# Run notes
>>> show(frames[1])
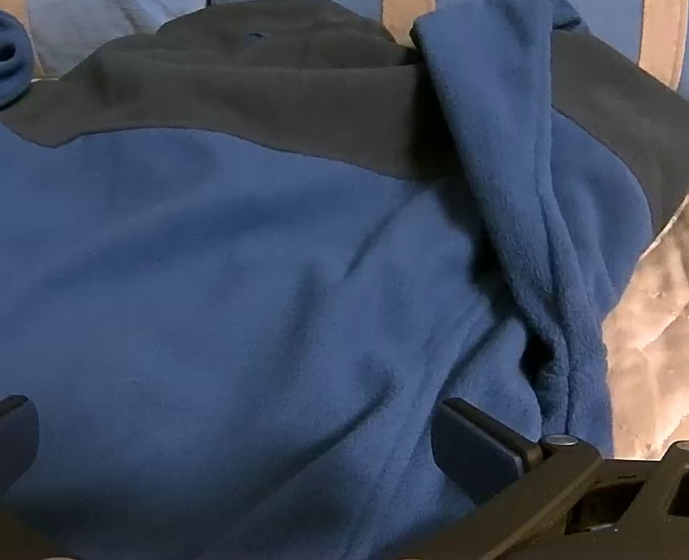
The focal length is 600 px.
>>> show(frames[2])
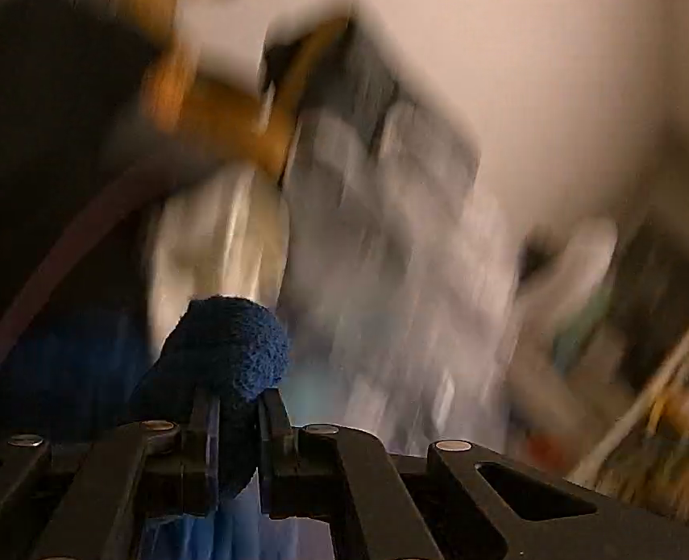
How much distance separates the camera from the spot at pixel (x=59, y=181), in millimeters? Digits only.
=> 304
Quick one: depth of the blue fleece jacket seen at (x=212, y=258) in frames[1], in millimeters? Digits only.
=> 305
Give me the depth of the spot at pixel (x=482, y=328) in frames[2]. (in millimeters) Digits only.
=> 671
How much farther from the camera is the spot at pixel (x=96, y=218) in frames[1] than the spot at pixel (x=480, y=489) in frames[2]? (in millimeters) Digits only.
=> 251
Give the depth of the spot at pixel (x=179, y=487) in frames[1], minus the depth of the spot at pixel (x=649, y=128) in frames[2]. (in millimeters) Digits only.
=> -2175
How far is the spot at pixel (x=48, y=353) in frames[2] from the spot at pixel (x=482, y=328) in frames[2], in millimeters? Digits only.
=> 513
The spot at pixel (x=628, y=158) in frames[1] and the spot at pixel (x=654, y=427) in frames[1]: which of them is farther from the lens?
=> spot at pixel (x=628, y=158) in frames[1]
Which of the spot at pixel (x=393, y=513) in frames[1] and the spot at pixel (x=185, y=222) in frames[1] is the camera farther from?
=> spot at pixel (x=185, y=222) in frames[1]
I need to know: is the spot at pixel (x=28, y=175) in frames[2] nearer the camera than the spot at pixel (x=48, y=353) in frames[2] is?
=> nope
